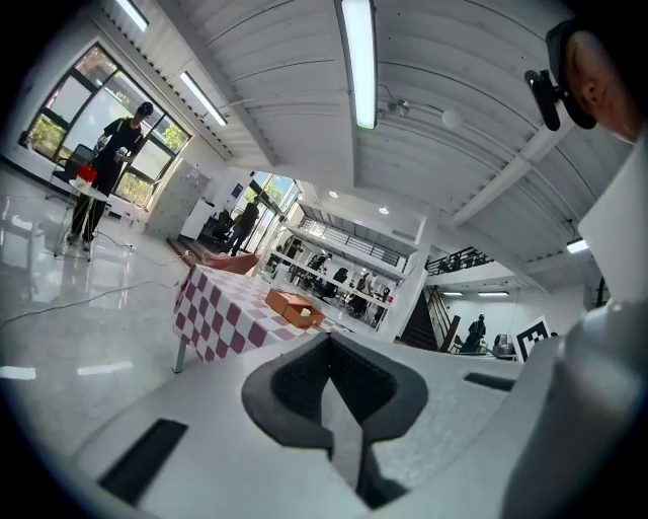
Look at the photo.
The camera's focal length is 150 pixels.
the spot at (230, 257) depth from viewpoint: 1.83 metres
the spot at (191, 231) depth from viewpoint: 3.22 metres
the spot at (427, 173) depth from viewpoint: 1.79 metres
the spot at (384, 274) depth from viewpoint: 2.28 metres
the spot at (383, 271) depth from viewpoint: 2.08 metres
the spot at (308, 236) depth from viewpoint: 2.11 metres
